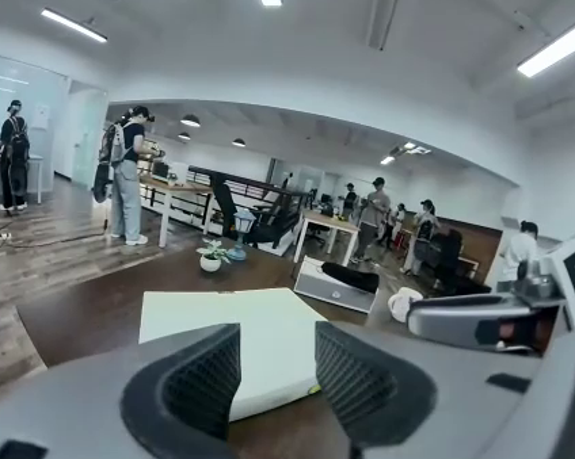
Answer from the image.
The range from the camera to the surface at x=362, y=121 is 2.4 m.
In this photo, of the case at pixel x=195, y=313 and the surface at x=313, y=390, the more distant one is the case at pixel x=195, y=313.
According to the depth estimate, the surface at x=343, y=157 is 4.6 m from the camera.
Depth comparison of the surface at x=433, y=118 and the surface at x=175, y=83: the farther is the surface at x=175, y=83.
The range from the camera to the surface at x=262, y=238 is 2.3 m.
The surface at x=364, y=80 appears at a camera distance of 2.3 m.
